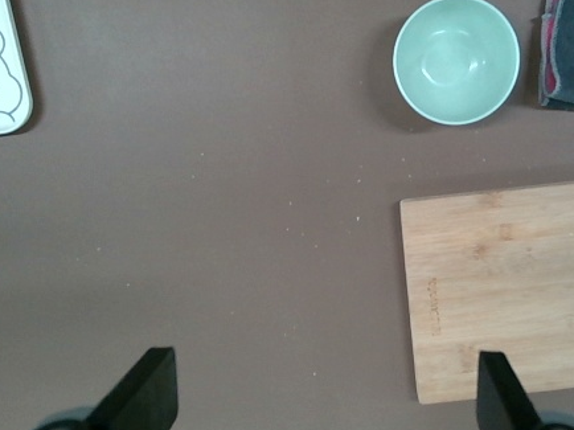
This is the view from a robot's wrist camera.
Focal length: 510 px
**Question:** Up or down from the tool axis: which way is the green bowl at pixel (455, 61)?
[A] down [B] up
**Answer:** B

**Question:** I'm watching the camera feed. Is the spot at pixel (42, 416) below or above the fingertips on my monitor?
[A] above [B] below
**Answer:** B

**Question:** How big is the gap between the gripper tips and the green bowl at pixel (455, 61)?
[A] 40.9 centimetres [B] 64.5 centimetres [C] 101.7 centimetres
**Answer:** A

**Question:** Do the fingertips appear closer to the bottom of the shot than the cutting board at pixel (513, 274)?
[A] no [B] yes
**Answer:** B

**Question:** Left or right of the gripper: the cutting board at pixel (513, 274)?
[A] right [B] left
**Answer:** A

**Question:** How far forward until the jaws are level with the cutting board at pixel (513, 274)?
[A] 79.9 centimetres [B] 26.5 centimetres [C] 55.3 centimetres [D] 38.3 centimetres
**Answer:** D

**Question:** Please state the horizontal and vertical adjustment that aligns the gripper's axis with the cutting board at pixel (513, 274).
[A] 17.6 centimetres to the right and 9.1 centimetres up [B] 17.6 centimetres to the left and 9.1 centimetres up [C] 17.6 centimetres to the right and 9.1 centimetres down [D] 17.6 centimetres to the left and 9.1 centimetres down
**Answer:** C

